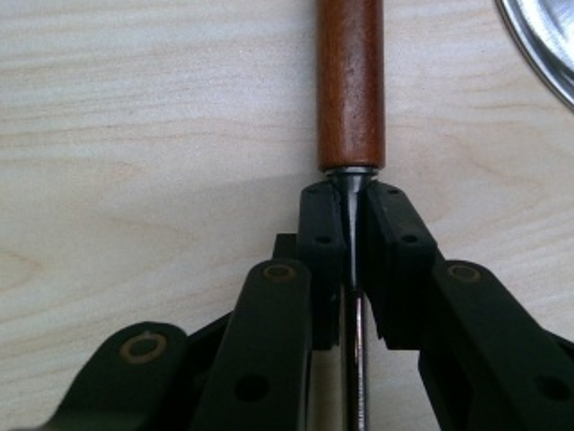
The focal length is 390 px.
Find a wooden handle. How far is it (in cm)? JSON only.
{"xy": [350, 22], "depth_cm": 8.9}
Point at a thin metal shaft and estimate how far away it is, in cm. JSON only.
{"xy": [350, 178], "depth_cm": 9.5}
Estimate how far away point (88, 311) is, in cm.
10.7
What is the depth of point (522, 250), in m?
0.119
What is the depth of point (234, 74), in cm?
11.2
